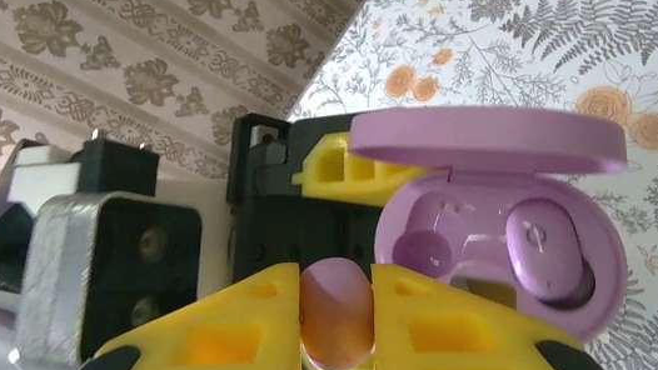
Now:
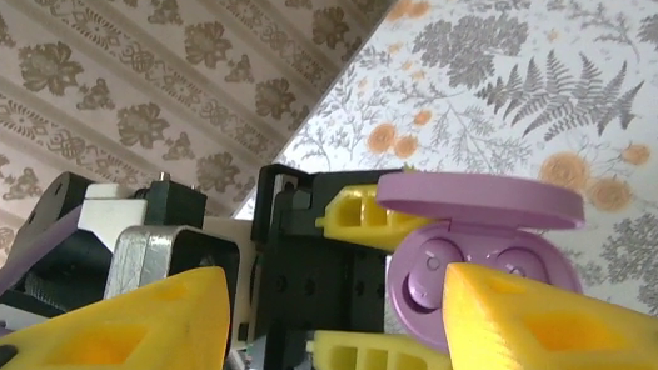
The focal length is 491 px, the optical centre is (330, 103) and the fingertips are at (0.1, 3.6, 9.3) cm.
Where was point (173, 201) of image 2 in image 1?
[110, 164]
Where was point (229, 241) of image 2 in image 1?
[183, 207]
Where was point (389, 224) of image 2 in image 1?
[377, 176]
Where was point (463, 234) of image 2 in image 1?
[467, 185]
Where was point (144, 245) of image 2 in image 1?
[66, 218]
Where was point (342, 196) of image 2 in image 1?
[322, 147]
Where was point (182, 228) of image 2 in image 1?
[111, 195]
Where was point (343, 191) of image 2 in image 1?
[323, 141]
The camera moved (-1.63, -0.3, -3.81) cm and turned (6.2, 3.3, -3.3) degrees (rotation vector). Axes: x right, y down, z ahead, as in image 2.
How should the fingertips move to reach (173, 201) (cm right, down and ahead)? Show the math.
Match in image 1: (110, 164)
Lens distortion: small
With the camera's turn undone = (110, 164) rotated by (-6.2, -3.3, 3.3) degrees = (66, 207)
Shift in x = 66 - 173 = -107 px
Pixels from centre = 66 - 330 = -264 px
Depth = (focal length * move right - pixels from centre * move ahead) / shift = (491 * (-1.63) - (-264) * (-3.81)) / (-107) = (-800.33 - 1005.84) / (-107) = -1806.17 / (-107) = 16.9 cm
Right of the camera = (x - centre x) * depth / focal length = (173 - 330) * 16.9 / 491 = -5.4 cm
Down from the camera = (y - centre y) * depth / focal length = (201 - 103) * 16.9 / 491 = 3.4 cm
Offset = (right, down, depth) - fingertips = (-5.4, 3.4, 16.9) - (0.1, 3.6, 9.3) = (-5.5, -0.2, 7.6) cm
Would closing now pinch that exact spot? no
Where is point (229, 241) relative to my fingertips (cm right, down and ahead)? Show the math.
Match in image 1: (183, 207)
Lens distortion: small
With the camera's turn undone = (183, 207) rotated by (-6.2, -3.3, 3.3) degrees = (139, 257)
Shift in x = 139 - 229 = -90 px
Pixels from centre = 139 - 330 = -191 px
Depth = (focal length * move right - pixels from centre * move ahead) / shift = (491 * (-1.63) - (-191) * (-3.81)) / (-90) = (-800.33 - 727.71) / (-90) = -1528.04 / (-90) = 17.0 cm
Right of the camera = (x - centre x) * depth / focal length = (229 - 330) * 17.0 / 491 = -3.5 cm
Down from the camera = (y - centre y) * depth / focal length = (241 - 103) * 17.0 / 491 = 4.8 cm
Offset = (right, down, depth) - fingertips = (-3.5, 4.8, 17.0) - (0.1, 3.6, 9.3) = (-3.6, 1.2, 7.7) cm
Would closing now pinch that exact spot? no
